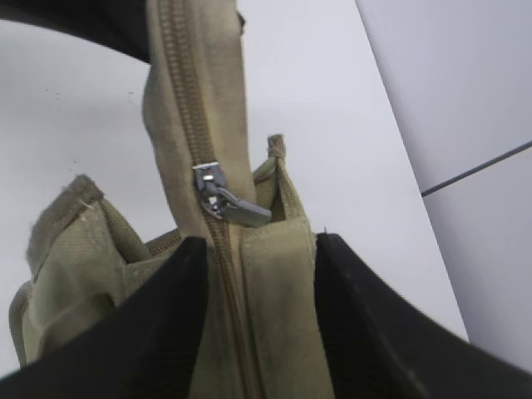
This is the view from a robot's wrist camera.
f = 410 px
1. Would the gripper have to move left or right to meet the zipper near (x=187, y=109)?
Confirmed: left.
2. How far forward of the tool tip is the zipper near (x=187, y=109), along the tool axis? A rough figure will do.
Approx. 2 centimeters.
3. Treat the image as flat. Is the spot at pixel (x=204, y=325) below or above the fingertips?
In the image, the spot at pixel (x=204, y=325) is below the fingertips.
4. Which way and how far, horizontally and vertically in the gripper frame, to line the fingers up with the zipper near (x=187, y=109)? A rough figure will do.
It's 2 centimeters to the left and 4 centimeters up in the gripper's frame.
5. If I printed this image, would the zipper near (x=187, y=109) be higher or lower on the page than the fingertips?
The zipper near (x=187, y=109) is higher in the image.
